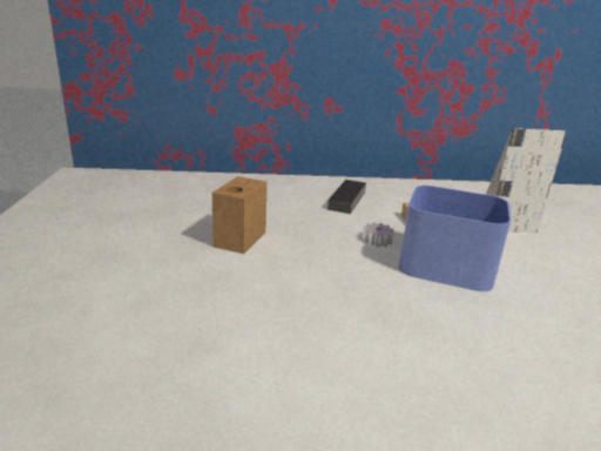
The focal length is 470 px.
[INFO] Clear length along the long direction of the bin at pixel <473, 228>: 97 mm
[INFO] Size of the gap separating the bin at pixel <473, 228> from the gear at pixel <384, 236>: 17 mm
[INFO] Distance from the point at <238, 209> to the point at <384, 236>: 178 mm
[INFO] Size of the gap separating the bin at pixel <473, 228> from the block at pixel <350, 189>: 105 mm
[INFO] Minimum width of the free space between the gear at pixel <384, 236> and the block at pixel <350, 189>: 61 mm
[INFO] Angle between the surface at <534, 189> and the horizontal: 90 degrees
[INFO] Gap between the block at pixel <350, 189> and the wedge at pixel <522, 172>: 163 mm
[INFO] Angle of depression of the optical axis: 25 degrees
